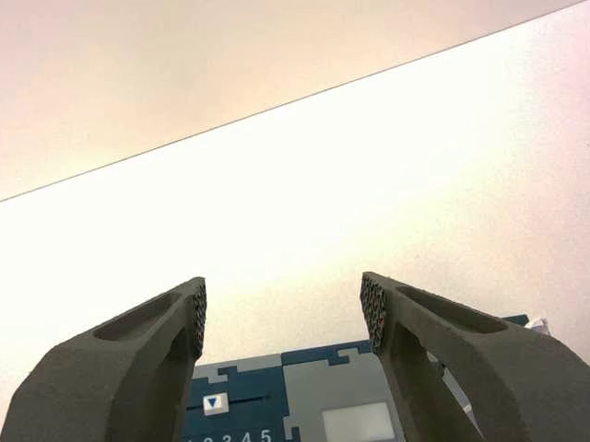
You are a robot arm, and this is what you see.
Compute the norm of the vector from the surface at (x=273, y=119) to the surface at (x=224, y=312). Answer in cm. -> 27.7 centimetres
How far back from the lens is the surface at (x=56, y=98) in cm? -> 43.2 centimetres
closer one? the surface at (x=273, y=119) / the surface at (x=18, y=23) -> the surface at (x=18, y=23)
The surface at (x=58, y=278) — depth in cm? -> 46.7 centimetres
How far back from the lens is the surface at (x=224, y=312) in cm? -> 43.6 centimetres
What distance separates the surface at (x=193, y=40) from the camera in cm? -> 43.7 centimetres
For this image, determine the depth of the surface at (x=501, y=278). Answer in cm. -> 43.6 centimetres
